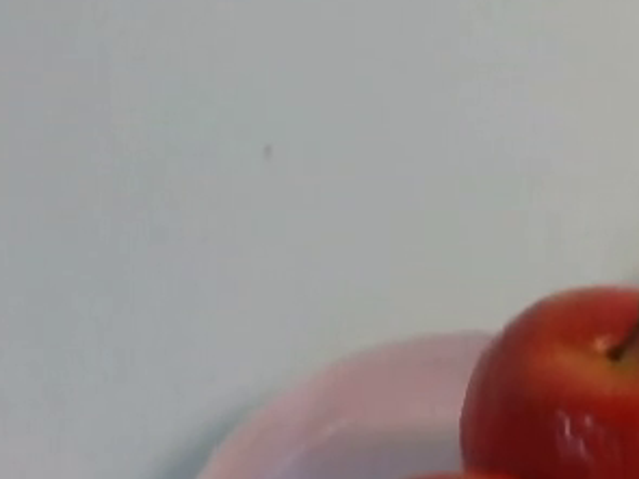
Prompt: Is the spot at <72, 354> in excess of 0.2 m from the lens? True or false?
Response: true

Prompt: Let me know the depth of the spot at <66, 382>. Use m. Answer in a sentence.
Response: Measured from the camera, the spot at <66, 382> is 0.44 m away.

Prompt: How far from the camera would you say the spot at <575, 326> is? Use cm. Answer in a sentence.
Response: The spot at <575, 326> appears at a camera distance of 34 cm.

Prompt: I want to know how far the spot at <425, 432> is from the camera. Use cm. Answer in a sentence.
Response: From the lens, the spot at <425, 432> is about 41 cm away.

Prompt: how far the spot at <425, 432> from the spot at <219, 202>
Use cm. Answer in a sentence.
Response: The direct distance between the spot at <425, 432> and the spot at <219, 202> works out to 15 cm.

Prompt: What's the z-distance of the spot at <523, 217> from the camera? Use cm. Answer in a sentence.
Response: From the viewpoint of this photo, the spot at <523, 217> is 50 cm away.

